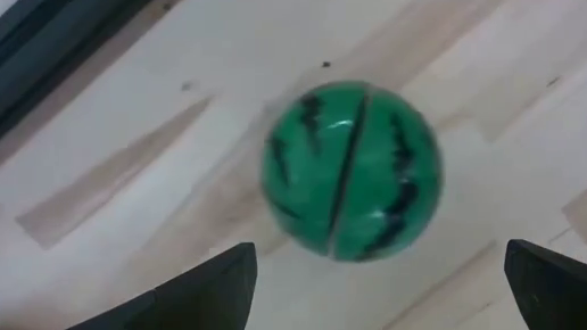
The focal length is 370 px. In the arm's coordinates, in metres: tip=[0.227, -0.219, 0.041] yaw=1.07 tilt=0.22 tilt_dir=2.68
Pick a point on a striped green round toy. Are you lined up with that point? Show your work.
Striped green round toy: pixel (352, 162)
Where the gripper would land: (380, 250)
Error right in the image ≈ -0.008 m
Error up in the image ≈ 0.027 m
Image right, in the arm's axes = (cos(yaw), sin(yaw)) = (cos(1.07), sin(1.07)) = (0.480, 0.877)
Image up, in the arm's axes = (-sin(yaw), cos(yaw)) = (-0.877, 0.480)
Move = error right · image right + error up · image up = -0.008 · (0.480, 0.877) + 0.027 · (-0.877, 0.480) = (-0.028, 0.006) m
Target = tip + move = (0.227, -0.219) + (-0.028, 0.006) = (0.199, -0.213) m
Length of the move = √((-0.028)² + 0.006²) = 0.029 m
Lined up (within 0.02 m)? 0.029 ≥ 0.02, so no
